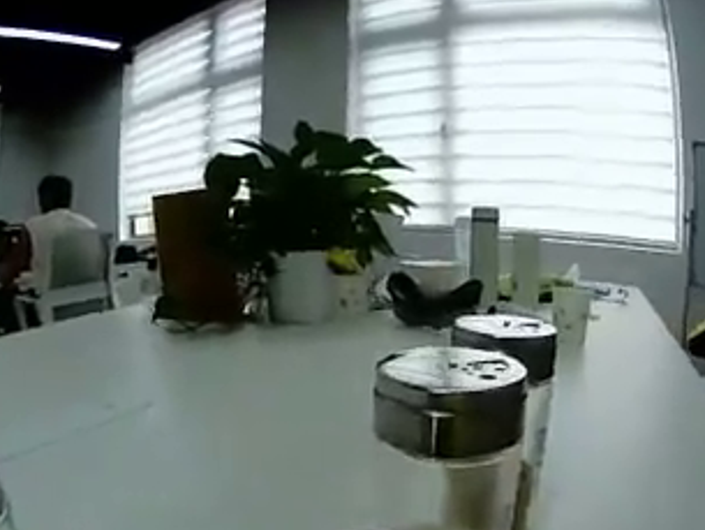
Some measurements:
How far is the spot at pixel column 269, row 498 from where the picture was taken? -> 0.28m
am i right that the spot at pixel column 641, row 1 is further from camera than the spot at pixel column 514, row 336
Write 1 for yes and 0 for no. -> 1
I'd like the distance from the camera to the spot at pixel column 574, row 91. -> 2.05m
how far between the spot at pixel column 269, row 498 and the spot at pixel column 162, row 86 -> 4.00m
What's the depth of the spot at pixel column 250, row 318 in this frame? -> 0.92m
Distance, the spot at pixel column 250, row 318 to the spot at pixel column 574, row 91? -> 1.92m
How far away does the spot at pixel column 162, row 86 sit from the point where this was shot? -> 3.60m
